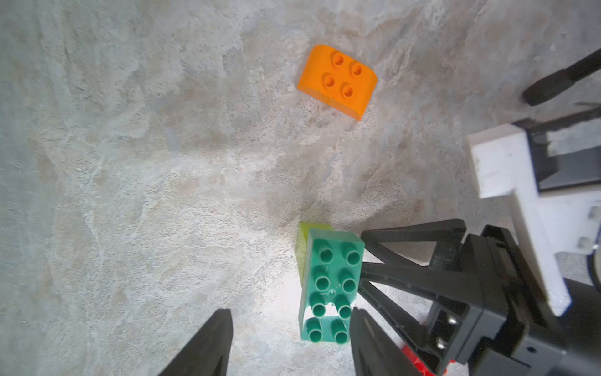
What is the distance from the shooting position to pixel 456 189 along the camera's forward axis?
198 millimetres

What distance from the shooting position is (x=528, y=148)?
0.10 metres

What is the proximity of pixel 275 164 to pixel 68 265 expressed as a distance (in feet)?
0.67

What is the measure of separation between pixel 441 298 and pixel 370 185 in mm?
99

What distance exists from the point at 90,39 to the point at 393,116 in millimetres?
249

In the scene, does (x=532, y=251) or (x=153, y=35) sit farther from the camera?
(x=153, y=35)

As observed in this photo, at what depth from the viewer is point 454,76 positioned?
180 mm

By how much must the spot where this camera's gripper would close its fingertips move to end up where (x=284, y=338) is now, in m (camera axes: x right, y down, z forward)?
(-0.009, 0.084, 0.120)

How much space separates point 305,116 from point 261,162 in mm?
54

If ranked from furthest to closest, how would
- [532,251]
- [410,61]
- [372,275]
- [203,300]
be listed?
1. [203,300]
2. [410,61]
3. [372,275]
4. [532,251]

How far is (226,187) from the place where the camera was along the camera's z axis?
188mm

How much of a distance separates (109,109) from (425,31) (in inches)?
10.42

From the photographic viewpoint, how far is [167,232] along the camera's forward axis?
0.19m

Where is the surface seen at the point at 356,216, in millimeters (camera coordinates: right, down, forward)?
(60, 17, 198)

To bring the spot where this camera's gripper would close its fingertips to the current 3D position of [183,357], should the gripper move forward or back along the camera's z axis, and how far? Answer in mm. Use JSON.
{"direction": "back", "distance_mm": 31}

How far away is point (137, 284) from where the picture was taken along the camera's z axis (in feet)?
0.65

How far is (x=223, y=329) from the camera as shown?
0.08 metres

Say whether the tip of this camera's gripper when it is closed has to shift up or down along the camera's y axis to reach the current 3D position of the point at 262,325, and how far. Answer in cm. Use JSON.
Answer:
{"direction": "down", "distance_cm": 6.9}

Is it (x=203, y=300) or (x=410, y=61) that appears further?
(x=203, y=300)

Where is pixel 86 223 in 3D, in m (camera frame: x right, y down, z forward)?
(-0.179, 0.020, 0.182)

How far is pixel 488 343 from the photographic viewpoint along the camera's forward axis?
0.11 m

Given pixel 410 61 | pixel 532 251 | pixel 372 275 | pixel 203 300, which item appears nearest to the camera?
pixel 532 251

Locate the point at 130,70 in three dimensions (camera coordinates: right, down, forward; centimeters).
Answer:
(-12.7, -9.4, 16.5)

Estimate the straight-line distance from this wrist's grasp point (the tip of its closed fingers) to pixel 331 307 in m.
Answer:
0.04

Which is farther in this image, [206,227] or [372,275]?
[206,227]

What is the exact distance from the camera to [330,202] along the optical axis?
7.67 inches

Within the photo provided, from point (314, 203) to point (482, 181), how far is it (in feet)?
0.38
